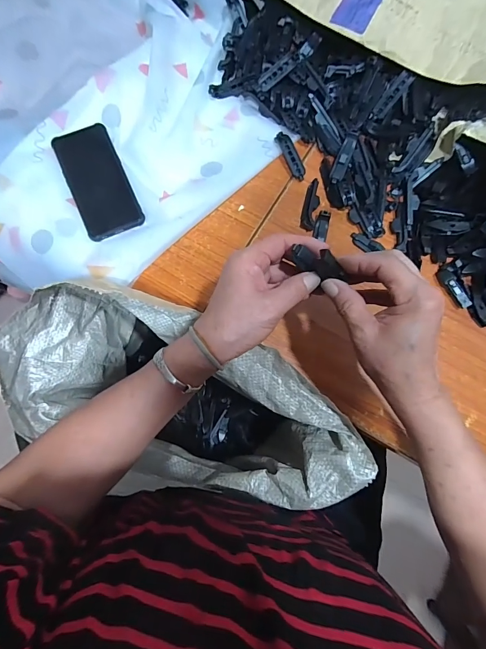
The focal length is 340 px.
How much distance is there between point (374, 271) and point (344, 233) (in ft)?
0.667

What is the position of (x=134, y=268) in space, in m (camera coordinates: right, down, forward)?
(-0.138, -0.072, 0.433)

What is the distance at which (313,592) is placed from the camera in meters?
0.230

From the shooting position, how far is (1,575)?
0.669ft

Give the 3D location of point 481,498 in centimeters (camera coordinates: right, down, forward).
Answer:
(18.4, 13.4, 26.2)

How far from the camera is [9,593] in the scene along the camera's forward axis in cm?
19.6

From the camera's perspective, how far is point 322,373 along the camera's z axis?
1.385ft

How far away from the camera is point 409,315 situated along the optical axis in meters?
0.253

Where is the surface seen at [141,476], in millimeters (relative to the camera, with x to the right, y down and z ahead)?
(-129, 193, 432)

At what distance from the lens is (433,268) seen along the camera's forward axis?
1.450 ft

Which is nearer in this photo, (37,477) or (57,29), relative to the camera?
(37,477)

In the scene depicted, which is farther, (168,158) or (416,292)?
(168,158)

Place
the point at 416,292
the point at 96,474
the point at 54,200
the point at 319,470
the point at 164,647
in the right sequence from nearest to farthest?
the point at 164,647
the point at 416,292
the point at 96,474
the point at 319,470
the point at 54,200

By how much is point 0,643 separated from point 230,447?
0.410 meters

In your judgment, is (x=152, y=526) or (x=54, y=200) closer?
(x=152, y=526)

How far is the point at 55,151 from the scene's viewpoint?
45.9 centimetres

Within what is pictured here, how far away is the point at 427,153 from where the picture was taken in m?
0.449

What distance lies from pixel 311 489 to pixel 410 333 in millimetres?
211

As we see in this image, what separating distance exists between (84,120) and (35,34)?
194 millimetres

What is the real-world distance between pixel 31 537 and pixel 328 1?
676mm

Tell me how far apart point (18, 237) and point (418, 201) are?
0.519 meters

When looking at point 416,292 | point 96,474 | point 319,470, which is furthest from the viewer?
point 319,470

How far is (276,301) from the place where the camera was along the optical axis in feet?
0.934
